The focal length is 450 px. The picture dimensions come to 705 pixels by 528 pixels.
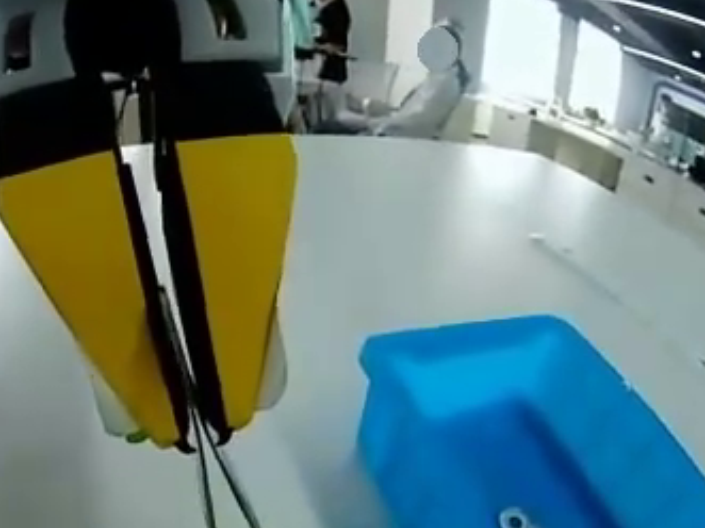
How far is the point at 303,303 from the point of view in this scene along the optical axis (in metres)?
0.288

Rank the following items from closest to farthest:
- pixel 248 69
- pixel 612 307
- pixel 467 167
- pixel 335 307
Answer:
pixel 248 69 < pixel 335 307 < pixel 612 307 < pixel 467 167

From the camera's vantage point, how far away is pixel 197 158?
7.1 cm

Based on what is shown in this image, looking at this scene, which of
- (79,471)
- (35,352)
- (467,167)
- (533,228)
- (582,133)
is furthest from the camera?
(582,133)

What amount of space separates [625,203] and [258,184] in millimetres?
1042

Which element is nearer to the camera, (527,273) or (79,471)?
(79,471)

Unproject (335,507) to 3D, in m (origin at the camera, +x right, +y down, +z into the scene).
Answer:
(-0.004, 0.094, 0.158)

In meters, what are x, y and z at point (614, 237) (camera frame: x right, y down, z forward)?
(0.392, -0.057, 0.591)

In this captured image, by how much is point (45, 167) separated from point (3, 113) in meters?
0.019

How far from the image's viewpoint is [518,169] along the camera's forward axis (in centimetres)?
85.1

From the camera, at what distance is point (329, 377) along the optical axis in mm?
228

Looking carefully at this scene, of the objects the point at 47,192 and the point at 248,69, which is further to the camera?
the point at 248,69

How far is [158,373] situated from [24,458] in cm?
15.6

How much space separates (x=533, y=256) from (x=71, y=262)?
17.49 inches

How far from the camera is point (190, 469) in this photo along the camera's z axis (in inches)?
6.33

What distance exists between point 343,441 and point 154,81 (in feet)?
0.544

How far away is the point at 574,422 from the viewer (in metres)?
0.200

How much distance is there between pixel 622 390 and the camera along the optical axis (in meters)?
0.178

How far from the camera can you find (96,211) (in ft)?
0.198

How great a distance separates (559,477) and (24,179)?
0.231 metres

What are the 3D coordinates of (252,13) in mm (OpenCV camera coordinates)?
(-19, -59, 92)

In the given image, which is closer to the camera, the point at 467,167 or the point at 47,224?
the point at 47,224

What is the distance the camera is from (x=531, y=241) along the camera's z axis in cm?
47.5
